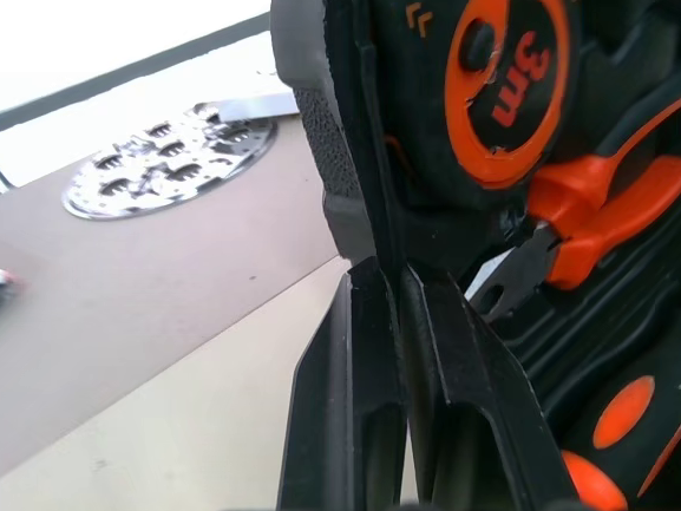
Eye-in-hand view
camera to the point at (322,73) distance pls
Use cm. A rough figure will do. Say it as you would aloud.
Seven centimetres.
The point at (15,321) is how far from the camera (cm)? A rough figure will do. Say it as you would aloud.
Twenty-nine centimetres.
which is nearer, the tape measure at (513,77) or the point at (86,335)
The tape measure at (513,77).
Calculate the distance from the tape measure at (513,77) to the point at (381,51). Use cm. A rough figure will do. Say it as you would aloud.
Four centimetres.
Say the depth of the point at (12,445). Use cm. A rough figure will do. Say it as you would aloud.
Twenty-one centimetres.
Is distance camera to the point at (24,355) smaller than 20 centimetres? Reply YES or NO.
NO.
